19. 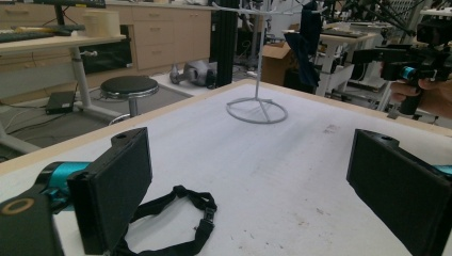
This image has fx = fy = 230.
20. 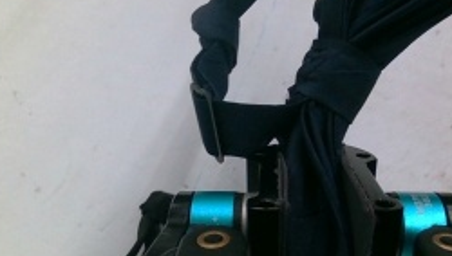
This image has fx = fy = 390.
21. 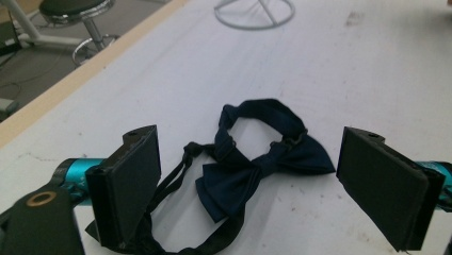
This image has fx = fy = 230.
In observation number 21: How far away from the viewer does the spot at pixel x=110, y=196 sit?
6.5 centimetres
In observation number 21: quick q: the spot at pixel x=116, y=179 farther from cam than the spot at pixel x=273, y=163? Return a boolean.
false
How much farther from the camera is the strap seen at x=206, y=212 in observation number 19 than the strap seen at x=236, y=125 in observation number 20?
16.0 centimetres
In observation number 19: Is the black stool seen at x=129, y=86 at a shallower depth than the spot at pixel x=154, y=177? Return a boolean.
false
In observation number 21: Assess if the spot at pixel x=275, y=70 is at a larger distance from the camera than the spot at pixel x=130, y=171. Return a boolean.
true
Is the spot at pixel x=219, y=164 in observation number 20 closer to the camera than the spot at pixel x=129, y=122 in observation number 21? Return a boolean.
true
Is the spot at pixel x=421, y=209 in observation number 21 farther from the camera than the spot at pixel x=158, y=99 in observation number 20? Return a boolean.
false
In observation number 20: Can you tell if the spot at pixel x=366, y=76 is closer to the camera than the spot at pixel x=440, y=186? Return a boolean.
true
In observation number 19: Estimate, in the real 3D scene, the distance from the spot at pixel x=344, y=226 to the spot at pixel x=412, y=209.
22.8 centimetres
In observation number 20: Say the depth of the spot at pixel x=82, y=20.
25.8 centimetres
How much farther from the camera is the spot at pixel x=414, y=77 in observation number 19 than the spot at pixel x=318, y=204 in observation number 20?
23.2 centimetres
